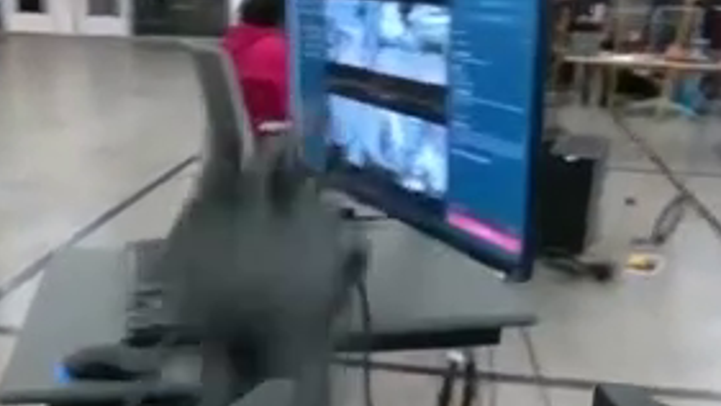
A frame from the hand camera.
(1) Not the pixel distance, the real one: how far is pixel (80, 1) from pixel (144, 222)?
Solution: Just about 2.30 m.
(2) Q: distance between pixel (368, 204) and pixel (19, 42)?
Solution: About 5.59 m apart.
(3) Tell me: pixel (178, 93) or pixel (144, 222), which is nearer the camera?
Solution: Pixel (144, 222) sits closer.
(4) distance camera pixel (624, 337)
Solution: Approximately 3.54 m.
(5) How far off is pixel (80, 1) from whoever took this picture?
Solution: 5.97 m, roughly.
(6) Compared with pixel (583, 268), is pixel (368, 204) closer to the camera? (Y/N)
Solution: Y.
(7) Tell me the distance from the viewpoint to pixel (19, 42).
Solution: It's 6.22 m away.
